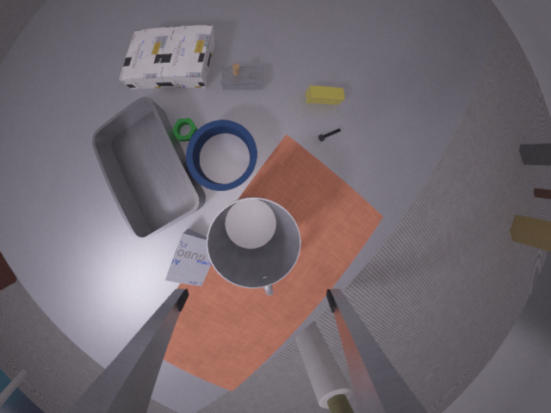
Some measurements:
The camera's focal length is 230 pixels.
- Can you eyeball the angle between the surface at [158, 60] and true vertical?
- About 90°
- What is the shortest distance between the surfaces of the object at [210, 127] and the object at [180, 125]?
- About 11 mm
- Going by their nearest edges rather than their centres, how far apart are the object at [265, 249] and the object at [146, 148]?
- About 32 mm
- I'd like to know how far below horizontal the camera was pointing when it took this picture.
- About 80°
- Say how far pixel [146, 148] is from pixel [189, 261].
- About 188 mm
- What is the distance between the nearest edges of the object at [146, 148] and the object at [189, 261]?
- About 17 mm
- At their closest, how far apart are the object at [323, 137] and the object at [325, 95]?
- About 42 mm
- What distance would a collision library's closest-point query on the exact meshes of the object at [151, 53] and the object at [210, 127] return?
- About 72 mm
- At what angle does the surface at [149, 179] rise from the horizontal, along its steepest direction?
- About 0°
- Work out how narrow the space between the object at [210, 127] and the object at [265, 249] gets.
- About 16 mm
